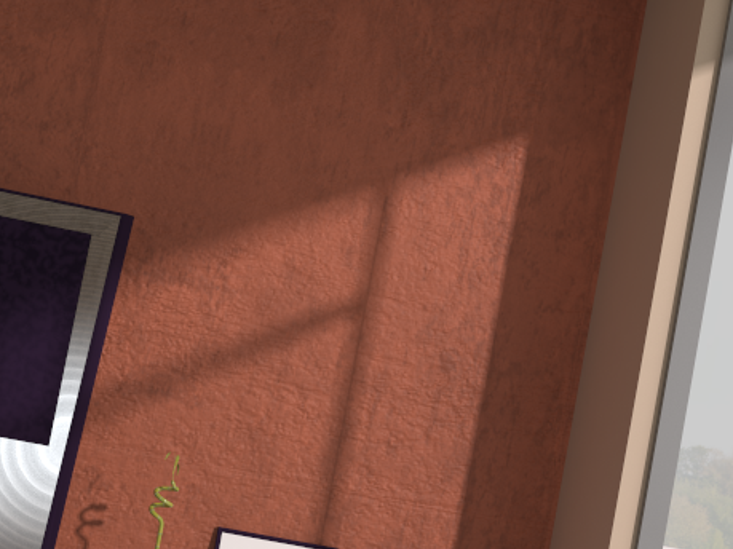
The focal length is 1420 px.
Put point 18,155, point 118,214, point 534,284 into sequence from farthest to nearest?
point 534,284 > point 18,155 > point 118,214

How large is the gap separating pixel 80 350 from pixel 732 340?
60.1 feet

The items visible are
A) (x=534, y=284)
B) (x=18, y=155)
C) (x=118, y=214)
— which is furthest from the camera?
(x=534, y=284)

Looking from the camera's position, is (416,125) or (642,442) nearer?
(642,442)

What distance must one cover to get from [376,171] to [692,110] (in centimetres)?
116

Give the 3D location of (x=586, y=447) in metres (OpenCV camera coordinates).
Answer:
(0.81, 0.64, 5.28)

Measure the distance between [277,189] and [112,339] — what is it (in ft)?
2.73

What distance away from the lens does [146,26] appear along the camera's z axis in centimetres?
525

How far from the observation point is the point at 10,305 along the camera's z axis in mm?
4696

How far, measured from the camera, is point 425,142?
17.8 ft

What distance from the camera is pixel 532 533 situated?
5435 mm

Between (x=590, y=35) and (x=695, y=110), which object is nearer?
(x=695, y=110)

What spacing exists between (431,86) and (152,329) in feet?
4.63

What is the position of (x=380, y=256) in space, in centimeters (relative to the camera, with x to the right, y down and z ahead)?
(5, -7, 538)

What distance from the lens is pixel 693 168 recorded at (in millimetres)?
5021

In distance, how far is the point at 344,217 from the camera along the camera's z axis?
536 cm

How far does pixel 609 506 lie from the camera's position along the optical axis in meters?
4.96

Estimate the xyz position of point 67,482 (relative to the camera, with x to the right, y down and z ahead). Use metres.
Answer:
(-1.00, 0.70, 4.70)

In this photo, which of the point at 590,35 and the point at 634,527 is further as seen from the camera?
the point at 590,35

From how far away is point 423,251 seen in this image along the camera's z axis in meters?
5.41

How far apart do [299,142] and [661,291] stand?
1433 mm

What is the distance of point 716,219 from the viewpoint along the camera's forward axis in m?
5.00

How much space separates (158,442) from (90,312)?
2.21ft
